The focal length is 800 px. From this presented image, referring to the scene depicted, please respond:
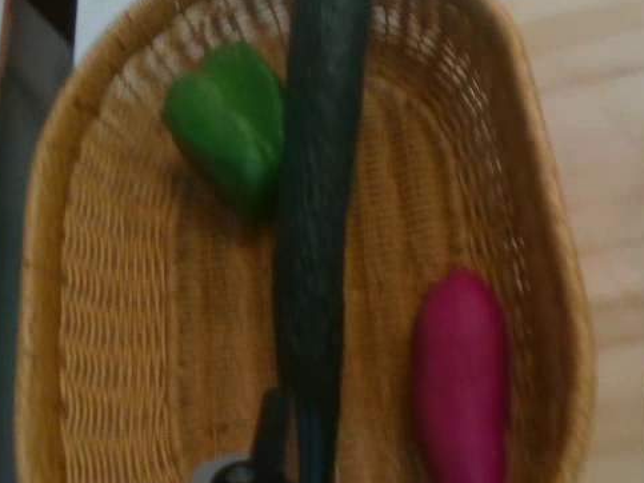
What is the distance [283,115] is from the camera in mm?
399

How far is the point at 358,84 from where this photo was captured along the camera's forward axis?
1.269 ft

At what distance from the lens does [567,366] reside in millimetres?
319

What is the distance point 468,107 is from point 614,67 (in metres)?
0.079

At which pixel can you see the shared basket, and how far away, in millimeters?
(95,350), 425 millimeters

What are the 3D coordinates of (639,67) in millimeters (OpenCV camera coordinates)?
(166, -91, 430)

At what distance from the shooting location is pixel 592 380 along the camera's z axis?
1.013 feet

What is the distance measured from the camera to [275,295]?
15.21 inches

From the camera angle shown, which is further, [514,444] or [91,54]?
[91,54]

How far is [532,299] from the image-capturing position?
357 millimetres

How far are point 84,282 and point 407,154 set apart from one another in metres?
0.189

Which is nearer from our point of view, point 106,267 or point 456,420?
point 456,420

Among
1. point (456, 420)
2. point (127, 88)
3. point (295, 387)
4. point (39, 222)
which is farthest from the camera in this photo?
point (127, 88)

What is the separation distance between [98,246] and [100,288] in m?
0.026

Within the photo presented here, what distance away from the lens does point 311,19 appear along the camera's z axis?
383mm

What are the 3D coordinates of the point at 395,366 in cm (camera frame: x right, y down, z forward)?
(3.7, 6.3, 40.2)

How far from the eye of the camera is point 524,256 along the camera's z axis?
373 millimetres

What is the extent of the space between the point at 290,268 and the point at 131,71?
172mm
